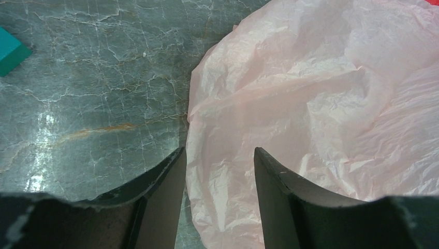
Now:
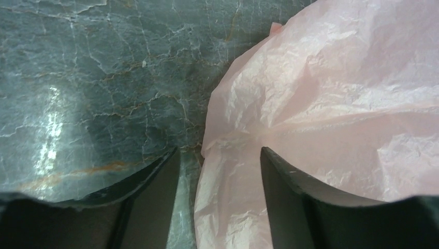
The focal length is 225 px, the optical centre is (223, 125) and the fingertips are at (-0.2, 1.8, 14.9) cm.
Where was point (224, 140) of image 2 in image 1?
[203, 108]
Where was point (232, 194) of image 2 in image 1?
[211, 149]
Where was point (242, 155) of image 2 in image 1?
[217, 121]
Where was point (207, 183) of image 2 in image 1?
[193, 142]
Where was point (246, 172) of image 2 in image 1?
[221, 132]
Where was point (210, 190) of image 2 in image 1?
[196, 148]
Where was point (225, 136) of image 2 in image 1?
[203, 103]
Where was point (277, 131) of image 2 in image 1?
[239, 95]
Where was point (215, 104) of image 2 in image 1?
[194, 79]
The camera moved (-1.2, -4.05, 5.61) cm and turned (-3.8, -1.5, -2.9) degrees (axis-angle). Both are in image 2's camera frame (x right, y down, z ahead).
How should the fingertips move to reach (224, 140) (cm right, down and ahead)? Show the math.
Match in image 1: (203, 108)
Lens distortion: small
With the camera's turn undone = (203, 108) rotated by (3.8, 1.5, 2.9) degrees = (210, 92)
Disparity in y = 92 - 140 = -48 px
Pixels from centre = 92 - 125 = -33 px
Depth = (focal length · move down - pixels from centre · move ahead) / disparity = (225 · (-4.05) - (-33) · 5.61) / (-48) = (-911.25 - (-185.13)) / (-48) = -726.12 / (-48) = 15.1 cm
Right of the camera = (x - centre x) · depth / focal length = (224 - 223) · 15.1 / 225 = 0.1 cm
Down from the camera = (y - centre y) · depth / focal length = (140 - 125) · 15.1 / 225 = 1.0 cm
Offset = (right, down, depth) - fingertips = (0.1, 1.0, 15.1) - (-0.2, 1.8, 14.9) = (0.3, -0.8, 0.2) cm
Between the fingers? maybe
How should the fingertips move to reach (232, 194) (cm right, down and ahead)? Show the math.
Match in image 1: (211, 149)
Lens distortion: small
With the camera's turn undone = (211, 149) rotated by (3.8, 1.5, 2.9) degrees = (216, 133)
Disparity in y = 133 - 194 = -61 px
Pixels from centre = 133 - 125 = 8 px
Depth = (focal length · move down - pixels from centre · move ahead) / disparity = (225 · (-4.05) - 8 · 5.61) / (-61) = (-911.25 - 44.88) / (-61) = -956.13 / (-61) = 15.7 cm
Right of the camera = (x - centre x) · depth / focal length = (232 - 223) · 15.7 / 225 = 0.6 cm
Down from the camera = (y - centre y) · depth / focal length = (194 - 125) · 15.7 / 225 = 4.8 cm
Offset = (right, down, depth) - fingertips = (0.6, 4.8, 15.7) - (-0.2, 1.8, 14.9) = (0.8, 3.0, 0.8) cm
Between the fingers? no
